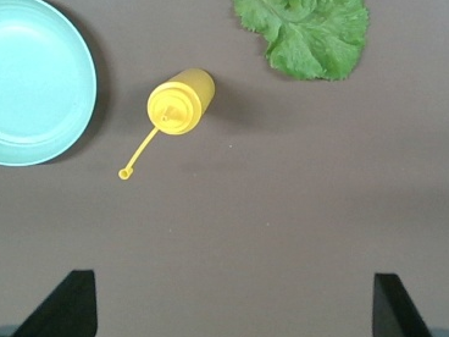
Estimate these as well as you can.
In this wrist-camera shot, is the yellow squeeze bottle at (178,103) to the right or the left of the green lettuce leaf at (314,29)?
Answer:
Left
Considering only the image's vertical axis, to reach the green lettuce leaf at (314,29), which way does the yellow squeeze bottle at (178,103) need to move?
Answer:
Up
